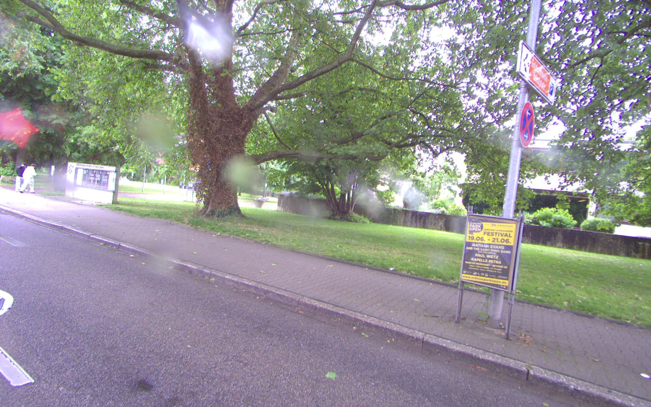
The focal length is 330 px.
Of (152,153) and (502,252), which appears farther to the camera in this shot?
(152,153)

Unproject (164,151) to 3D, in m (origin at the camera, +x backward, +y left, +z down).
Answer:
(-19.58, 9.48, -3.44)

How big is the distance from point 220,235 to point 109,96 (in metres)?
9.06

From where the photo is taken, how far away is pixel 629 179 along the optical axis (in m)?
14.4

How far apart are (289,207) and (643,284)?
2413 cm

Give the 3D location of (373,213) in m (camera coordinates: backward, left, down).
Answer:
(-27.06, -3.76, 0.04)

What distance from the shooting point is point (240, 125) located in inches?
534

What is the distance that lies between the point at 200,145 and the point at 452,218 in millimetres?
18979

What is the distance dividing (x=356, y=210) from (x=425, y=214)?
546cm

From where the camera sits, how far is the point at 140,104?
1801 cm

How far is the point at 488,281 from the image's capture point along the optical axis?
452cm

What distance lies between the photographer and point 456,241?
1707cm

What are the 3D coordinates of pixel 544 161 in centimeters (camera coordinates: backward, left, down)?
(-1207, -783, -176)

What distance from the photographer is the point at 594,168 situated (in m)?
12.8

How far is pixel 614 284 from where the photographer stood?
8969 mm

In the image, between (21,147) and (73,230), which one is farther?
(21,147)

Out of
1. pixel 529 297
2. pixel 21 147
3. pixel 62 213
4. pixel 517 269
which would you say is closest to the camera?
pixel 517 269

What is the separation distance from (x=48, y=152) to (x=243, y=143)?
91.3 feet

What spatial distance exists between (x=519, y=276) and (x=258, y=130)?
56.6 ft

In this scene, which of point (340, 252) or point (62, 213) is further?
point (62, 213)

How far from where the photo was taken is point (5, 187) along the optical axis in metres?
22.3

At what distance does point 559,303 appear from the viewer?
6.19 meters

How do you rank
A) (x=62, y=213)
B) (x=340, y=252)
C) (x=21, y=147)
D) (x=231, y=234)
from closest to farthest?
(x=340, y=252)
(x=231, y=234)
(x=62, y=213)
(x=21, y=147)
